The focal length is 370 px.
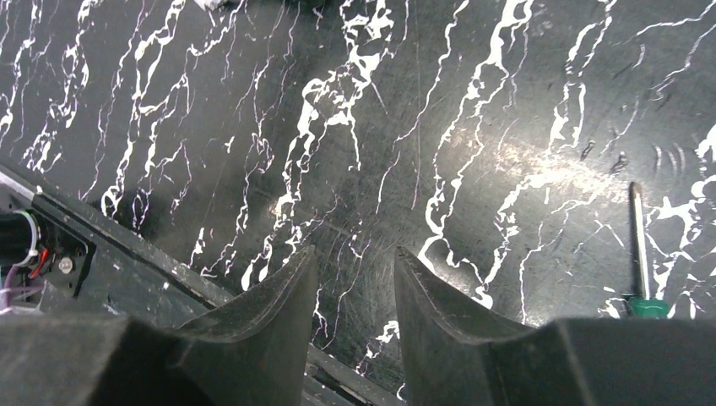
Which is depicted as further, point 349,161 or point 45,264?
point 45,264

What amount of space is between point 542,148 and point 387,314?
0.172 metres

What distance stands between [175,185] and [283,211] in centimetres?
13.0

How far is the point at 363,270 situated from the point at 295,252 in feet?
0.215

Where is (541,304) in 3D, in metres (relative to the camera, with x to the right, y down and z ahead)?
(0.130, 0.070, 0.259)

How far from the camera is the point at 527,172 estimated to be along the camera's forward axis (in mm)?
263

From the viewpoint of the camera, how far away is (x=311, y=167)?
1.054 feet

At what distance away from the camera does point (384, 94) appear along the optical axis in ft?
0.981

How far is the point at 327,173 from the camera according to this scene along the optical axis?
1.038 ft

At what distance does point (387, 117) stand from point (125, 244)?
321 millimetres

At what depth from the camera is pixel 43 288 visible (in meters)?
0.446

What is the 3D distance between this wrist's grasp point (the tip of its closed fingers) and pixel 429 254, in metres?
0.150

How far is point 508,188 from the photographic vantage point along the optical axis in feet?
0.876

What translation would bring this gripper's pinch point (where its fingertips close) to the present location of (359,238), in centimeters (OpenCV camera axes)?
(0.2, 0.8, 15.7)

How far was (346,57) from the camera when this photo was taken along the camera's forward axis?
311mm

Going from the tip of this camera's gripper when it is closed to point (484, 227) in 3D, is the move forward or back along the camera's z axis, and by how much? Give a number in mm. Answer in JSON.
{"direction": "forward", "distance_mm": 123}

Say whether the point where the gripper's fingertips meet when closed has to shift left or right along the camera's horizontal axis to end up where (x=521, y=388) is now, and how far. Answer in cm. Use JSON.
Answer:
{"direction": "right", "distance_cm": 2.0}

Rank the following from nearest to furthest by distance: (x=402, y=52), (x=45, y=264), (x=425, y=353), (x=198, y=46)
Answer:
(x=425, y=353), (x=402, y=52), (x=198, y=46), (x=45, y=264)

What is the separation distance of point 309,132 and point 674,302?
0.955 ft

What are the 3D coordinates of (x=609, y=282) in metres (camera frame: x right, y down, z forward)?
(0.170, 0.051, 0.246)

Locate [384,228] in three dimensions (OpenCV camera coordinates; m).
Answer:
(0.021, 0.018, 0.299)

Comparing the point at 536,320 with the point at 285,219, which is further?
the point at 285,219

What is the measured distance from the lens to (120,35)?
401 millimetres

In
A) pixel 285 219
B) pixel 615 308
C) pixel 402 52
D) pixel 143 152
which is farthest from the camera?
pixel 143 152

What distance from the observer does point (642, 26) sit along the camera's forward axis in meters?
0.240

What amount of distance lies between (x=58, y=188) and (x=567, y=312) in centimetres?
54.8

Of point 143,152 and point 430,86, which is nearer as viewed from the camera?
point 430,86
